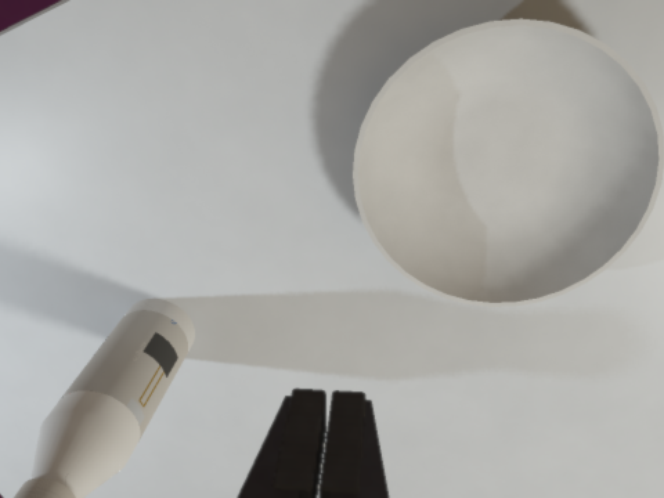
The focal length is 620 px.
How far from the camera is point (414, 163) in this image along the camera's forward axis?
37.2cm

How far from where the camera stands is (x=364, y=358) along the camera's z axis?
455 millimetres

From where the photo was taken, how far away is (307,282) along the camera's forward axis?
43.0cm

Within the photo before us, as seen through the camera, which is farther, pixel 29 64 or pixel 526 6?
pixel 29 64

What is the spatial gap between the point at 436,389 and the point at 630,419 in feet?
0.475

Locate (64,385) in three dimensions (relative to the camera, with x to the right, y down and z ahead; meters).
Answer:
(-0.211, 0.108, 0.508)

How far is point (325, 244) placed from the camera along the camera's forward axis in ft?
1.358

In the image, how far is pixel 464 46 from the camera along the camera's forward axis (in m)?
0.319

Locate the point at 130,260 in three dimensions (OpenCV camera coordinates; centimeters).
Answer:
(-13.9, 0.8, 44.2)

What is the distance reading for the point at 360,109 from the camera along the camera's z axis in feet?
1.206

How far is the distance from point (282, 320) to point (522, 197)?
0.614 feet

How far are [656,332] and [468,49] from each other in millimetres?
236

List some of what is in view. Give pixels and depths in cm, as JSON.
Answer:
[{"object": "bowl", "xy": [508, 162], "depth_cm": 36.5}, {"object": "bottle", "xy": [109, 403], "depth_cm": 36.5}]

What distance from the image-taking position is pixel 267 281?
434 millimetres

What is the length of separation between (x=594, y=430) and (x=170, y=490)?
357 mm

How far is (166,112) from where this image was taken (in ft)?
1.266
